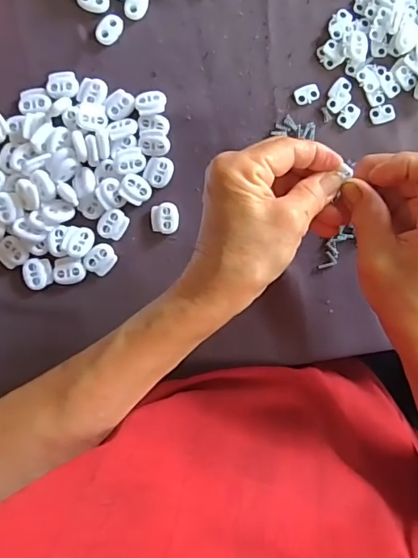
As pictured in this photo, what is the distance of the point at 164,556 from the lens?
22.8cm

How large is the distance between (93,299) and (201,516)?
0.560 ft

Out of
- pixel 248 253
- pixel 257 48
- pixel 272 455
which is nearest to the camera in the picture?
pixel 248 253

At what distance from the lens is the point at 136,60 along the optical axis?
35.0cm

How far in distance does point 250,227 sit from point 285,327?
0.134 meters

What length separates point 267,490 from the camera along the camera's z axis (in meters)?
0.288

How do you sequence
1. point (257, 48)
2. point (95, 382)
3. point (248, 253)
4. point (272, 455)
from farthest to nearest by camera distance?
point (257, 48) → point (272, 455) → point (95, 382) → point (248, 253)

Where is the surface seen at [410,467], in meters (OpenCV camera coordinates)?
(0.143, 0.131, 0.345)

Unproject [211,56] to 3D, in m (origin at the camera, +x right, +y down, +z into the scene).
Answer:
(0.002, -0.166, 0.347)

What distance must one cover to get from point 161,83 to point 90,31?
0.063 meters

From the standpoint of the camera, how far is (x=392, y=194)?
286 mm

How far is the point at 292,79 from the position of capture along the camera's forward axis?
0.343 m

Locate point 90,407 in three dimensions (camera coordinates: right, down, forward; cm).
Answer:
(-6.1, 6.6, 28.5)

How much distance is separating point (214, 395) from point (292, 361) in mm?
64

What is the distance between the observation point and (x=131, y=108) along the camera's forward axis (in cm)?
35.0

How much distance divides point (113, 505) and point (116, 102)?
253 millimetres

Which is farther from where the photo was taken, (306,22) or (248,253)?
(306,22)

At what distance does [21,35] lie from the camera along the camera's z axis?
0.355 meters

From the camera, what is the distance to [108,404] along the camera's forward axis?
287mm

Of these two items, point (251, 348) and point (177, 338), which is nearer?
point (177, 338)

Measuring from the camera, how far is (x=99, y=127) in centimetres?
34.8

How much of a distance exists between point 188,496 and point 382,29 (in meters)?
0.332
